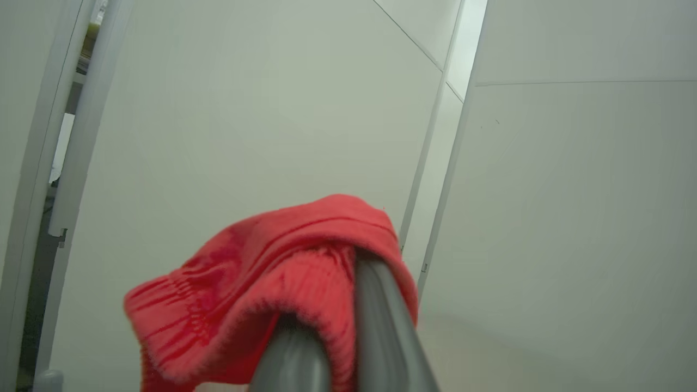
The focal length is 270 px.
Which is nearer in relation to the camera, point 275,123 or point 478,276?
point 275,123

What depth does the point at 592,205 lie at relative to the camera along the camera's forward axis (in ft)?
2.48

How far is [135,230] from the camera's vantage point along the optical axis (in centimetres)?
47.4

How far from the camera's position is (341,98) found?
73.6cm

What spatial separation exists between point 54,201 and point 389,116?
835 millimetres

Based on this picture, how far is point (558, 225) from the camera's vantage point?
0.79 meters

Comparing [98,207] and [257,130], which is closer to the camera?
[98,207]

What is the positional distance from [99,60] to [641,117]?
1253 millimetres

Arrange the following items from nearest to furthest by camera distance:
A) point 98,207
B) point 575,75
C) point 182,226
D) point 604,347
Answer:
point 98,207, point 182,226, point 604,347, point 575,75

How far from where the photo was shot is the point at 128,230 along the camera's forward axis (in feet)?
1.53

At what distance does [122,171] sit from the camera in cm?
44.5

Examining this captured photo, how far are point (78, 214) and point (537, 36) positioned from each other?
52.10 inches

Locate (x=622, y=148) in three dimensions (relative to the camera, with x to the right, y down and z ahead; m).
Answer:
(0.780, -0.131, 0.715)

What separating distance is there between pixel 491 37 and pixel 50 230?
51.30 inches

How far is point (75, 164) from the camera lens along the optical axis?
1.316ft

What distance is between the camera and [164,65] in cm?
45.0

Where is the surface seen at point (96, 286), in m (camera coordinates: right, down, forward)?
(-0.439, 0.161, 0.447)
